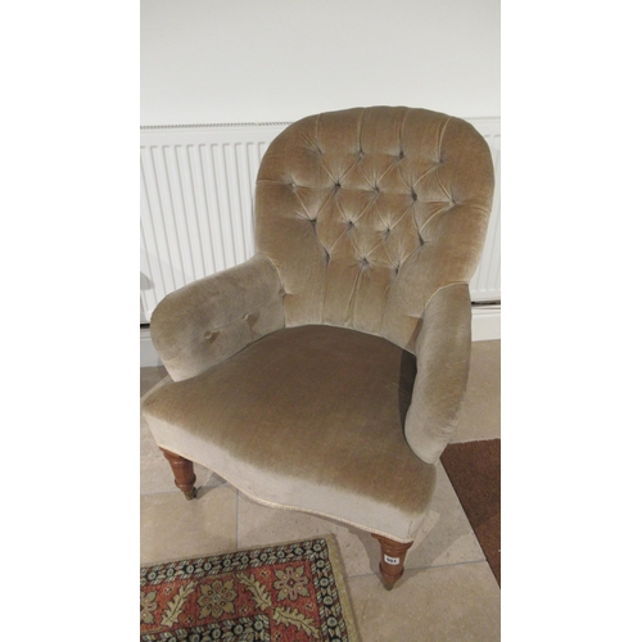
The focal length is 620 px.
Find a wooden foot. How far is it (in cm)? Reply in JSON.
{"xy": [392, 560], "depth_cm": 123.3}
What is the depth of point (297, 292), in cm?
151.6
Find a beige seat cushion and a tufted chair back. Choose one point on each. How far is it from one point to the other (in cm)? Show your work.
Beige seat cushion: pixel (307, 425), depth: about 117.6 cm
Tufted chair back: pixel (374, 215), depth: about 147.1 cm
Gap across the image: about 47.7 cm
Depth gap = 147.1 - 117.6 = 29.5 cm
Distance = sqrt(gap across the image^2 + depth gap^2) = sqrt(47.7^2 + 29.5^2) = 56.1 cm
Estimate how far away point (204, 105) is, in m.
1.70
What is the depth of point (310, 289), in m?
1.51
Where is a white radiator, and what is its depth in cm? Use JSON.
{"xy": [225, 206], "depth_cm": 177.9}
